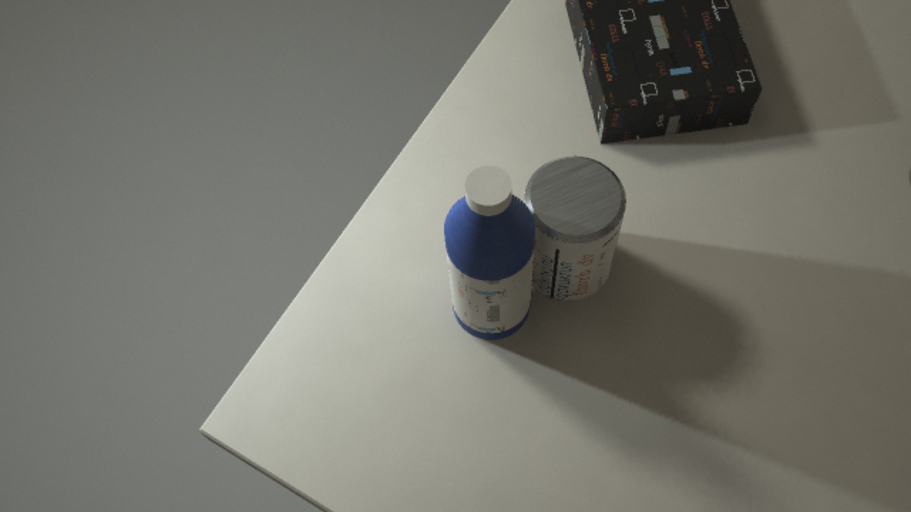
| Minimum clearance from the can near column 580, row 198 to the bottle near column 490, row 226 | 0.4 centimeters |
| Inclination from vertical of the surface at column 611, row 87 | 90° |
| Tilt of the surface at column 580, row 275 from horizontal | 90° |
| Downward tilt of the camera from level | 63° |
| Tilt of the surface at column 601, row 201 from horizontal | 0° |
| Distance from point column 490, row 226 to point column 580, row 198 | 9.6 centimeters |
